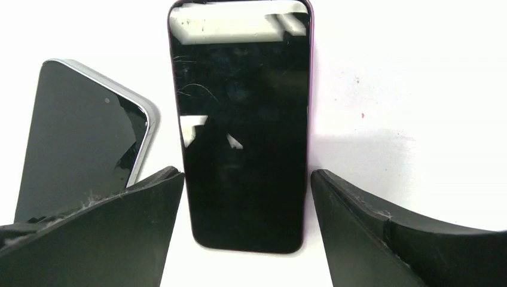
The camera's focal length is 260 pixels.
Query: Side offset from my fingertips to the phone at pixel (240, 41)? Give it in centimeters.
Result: left by 0.3 centimetres
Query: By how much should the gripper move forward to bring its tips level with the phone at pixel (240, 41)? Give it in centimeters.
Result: around 3.6 centimetres
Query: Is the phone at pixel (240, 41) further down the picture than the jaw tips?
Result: no
